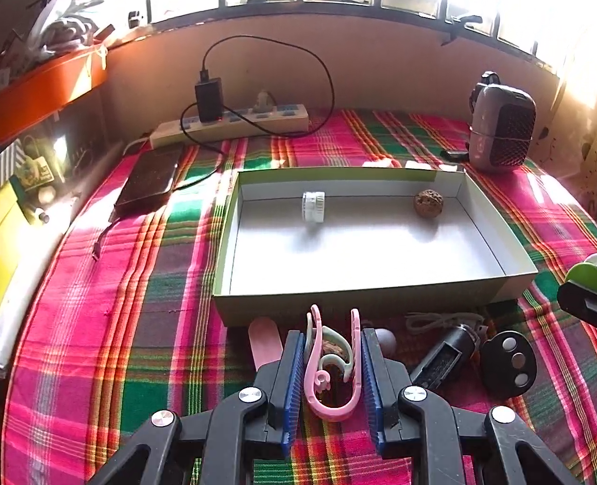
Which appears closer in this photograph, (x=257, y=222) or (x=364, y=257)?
(x=364, y=257)

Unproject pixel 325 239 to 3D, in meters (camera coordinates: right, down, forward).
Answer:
(0.023, -0.003, 0.247)

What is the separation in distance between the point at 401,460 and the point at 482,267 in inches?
6.98

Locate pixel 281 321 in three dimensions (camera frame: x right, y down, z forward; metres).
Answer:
(-0.012, 0.050, 0.182)

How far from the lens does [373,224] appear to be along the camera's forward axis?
0.260m

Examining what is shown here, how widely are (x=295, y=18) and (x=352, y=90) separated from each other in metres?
0.181

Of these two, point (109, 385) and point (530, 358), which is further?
point (109, 385)

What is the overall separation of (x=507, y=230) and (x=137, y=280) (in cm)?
32.4

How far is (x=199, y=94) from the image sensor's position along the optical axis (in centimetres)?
38.9

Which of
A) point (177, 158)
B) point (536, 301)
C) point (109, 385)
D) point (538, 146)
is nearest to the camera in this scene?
point (109, 385)

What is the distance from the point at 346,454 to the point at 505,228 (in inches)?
8.75

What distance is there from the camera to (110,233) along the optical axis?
0.267 metres

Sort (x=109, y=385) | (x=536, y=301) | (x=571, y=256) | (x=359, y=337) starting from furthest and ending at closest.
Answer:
1. (x=571, y=256)
2. (x=536, y=301)
3. (x=109, y=385)
4. (x=359, y=337)

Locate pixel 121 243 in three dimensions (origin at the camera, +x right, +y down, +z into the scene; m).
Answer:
(-0.181, -0.002, 0.257)

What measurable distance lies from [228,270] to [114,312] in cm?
10.6

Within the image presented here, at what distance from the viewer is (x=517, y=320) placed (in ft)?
0.581

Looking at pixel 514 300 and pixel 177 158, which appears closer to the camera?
pixel 514 300

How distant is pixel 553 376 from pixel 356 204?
23.8 centimetres

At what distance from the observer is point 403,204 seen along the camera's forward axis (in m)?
0.281

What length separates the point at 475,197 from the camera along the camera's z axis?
0.256 m

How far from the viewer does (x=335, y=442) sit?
0.132 m

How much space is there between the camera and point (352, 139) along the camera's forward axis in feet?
1.345

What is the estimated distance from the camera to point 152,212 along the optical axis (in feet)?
0.943
